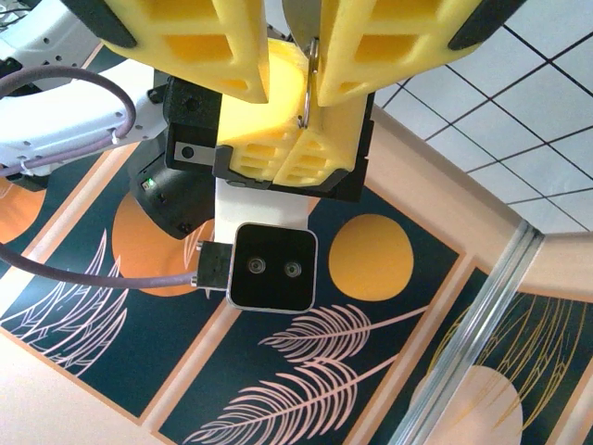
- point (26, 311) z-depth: 65.8 centimeters
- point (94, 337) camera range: 66.7 centimeters
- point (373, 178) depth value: 76.0 centimeters
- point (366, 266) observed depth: 74.4 centimeters
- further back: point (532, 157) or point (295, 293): point (532, 157)
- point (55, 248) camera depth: 67.5 centimeters
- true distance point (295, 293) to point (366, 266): 58.5 centimeters
